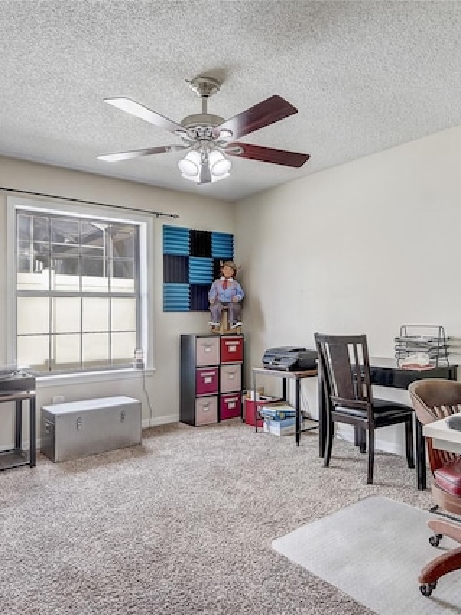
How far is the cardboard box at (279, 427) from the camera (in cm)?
417.6
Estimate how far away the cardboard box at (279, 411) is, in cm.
424.4
